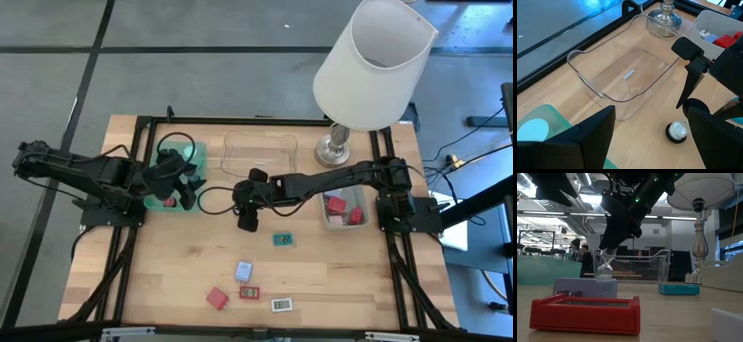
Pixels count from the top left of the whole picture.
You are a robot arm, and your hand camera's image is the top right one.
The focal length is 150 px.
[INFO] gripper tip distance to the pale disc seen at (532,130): 20.5 centimeters
